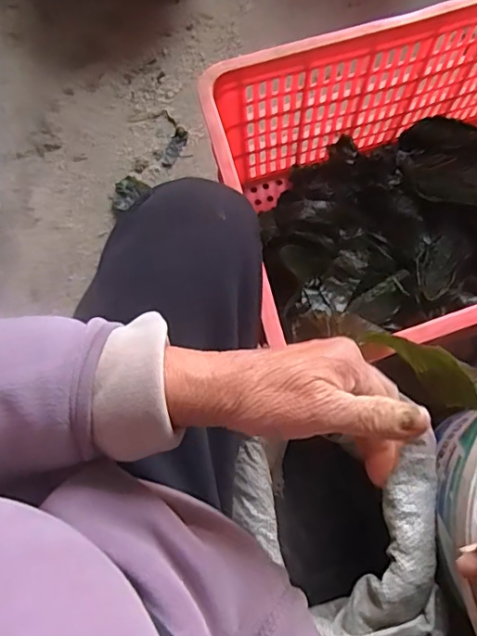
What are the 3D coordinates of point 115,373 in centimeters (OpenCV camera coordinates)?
(-6.3, 2.5, 28.5)

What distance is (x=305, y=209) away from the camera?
2.471 feet

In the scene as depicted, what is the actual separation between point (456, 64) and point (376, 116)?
0.414 ft

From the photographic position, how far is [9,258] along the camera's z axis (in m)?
0.816

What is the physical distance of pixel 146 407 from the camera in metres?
0.280

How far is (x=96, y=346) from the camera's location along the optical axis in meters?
0.294

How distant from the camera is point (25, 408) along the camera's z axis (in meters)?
0.285

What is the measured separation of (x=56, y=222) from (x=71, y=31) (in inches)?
15.47

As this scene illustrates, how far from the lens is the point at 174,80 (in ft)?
2.926

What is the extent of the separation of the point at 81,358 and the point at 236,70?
41.8 centimetres

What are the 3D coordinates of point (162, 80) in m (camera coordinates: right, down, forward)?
(-0.132, -0.425, 0.895)

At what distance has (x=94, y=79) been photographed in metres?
0.895

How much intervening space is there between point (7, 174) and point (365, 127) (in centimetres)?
56.6

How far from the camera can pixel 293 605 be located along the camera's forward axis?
31.4 centimetres

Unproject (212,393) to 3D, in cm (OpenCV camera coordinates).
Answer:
(-1.3, 3.6, 28.4)

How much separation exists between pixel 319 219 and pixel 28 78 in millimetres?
558

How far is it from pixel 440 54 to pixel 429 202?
0.661ft

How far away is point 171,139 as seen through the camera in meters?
0.867
